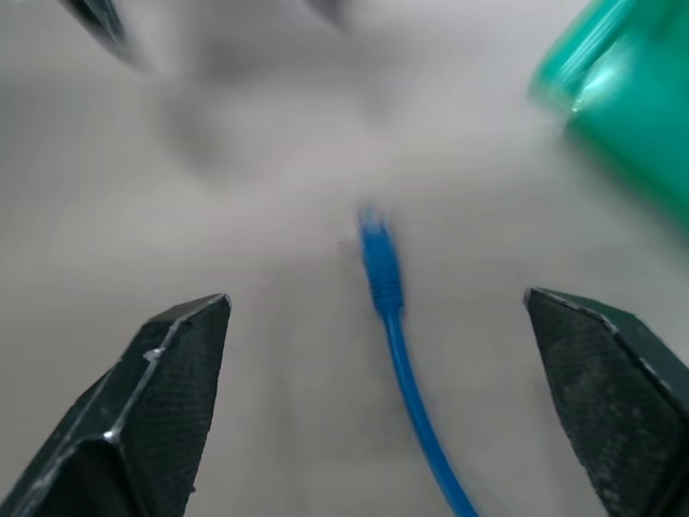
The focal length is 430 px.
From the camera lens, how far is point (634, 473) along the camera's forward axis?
0.208 ft

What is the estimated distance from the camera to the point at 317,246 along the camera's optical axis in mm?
146

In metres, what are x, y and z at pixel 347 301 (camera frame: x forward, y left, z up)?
(0.135, -0.003, -0.014)

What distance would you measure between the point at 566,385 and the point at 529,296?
2.3 centimetres

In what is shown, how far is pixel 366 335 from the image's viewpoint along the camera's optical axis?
129 mm

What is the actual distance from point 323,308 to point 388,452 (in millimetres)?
46

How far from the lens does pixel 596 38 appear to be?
0.503 feet

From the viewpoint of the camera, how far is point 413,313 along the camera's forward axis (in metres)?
0.133

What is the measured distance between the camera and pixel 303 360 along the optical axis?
0.400 feet

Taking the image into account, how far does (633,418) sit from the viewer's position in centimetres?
6.4

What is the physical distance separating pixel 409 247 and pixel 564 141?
85 mm

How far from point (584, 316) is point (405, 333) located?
0.059 meters

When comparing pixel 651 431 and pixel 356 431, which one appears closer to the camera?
pixel 651 431

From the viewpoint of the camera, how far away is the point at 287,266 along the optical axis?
0.142 m

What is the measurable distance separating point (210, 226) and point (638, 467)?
0.438ft

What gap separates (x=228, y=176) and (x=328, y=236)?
0.158 ft

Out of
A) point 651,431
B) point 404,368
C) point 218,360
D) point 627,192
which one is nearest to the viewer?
point 651,431

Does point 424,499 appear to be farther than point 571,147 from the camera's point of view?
No

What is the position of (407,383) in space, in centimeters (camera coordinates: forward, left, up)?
(12.1, -1.9, -3.6)

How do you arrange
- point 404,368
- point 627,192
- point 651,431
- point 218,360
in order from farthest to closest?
point 627,192 → point 404,368 → point 218,360 → point 651,431

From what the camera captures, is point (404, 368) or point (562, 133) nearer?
point (404, 368)

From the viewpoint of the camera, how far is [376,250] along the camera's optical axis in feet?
0.475

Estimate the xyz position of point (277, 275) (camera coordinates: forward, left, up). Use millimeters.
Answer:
(139, 20, -6)
